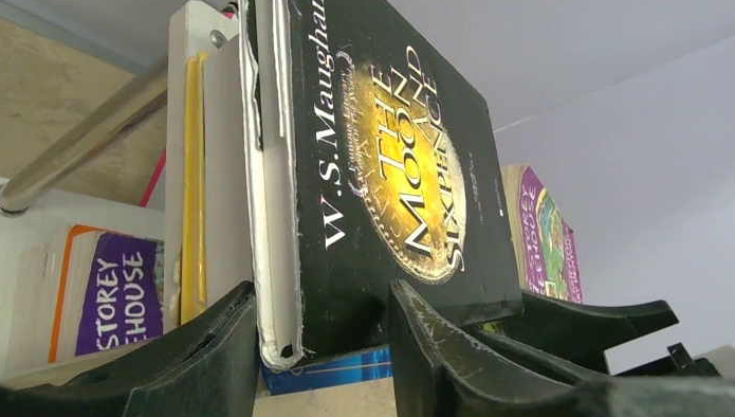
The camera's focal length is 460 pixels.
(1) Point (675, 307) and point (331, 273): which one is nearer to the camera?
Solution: Point (331, 273).
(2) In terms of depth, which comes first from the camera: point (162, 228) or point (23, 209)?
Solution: Point (23, 209).
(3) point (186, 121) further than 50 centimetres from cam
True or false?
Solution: False.
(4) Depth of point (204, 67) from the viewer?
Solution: 20.1 centimetres.
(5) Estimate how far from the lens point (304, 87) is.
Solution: 13.8 centimetres.
